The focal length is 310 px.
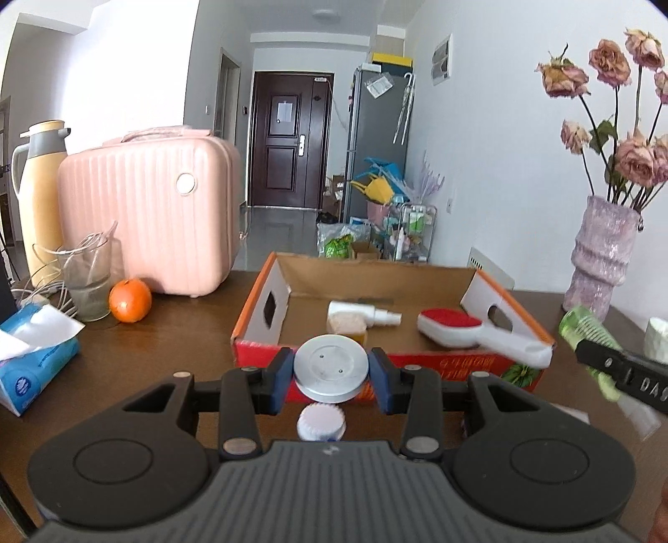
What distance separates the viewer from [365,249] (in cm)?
238.5

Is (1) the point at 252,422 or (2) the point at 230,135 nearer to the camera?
(1) the point at 252,422

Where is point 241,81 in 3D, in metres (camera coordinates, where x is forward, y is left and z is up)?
(3.369, 1.195, 2.576)

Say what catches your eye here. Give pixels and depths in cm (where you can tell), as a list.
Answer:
- pink suitcase (150, 209): 36.9 cm
- thermos (40, 196)
- small ribbed white cap (320, 424): 24.1 cm
- blue tissue pack (34, 359)
- red cardboard box (435, 362)
- red-and-white brush (468, 332): 30.1 cm

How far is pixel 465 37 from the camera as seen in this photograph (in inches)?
52.13

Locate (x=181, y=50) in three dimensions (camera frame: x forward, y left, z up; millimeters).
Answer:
(1869, 1270, 1916)

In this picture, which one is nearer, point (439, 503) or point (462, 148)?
point (439, 503)

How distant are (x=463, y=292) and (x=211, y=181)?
1.364ft

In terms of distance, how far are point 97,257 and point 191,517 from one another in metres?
0.45

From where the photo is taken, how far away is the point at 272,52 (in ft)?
11.84

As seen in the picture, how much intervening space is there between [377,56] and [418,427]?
3.33 meters

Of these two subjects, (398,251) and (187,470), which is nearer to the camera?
(187,470)

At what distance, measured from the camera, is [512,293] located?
565mm

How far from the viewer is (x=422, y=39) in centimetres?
213.2

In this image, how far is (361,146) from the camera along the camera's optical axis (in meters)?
2.74

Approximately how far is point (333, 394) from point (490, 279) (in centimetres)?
38.1

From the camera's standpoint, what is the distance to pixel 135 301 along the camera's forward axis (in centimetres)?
35.1

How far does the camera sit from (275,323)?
36.9 centimetres
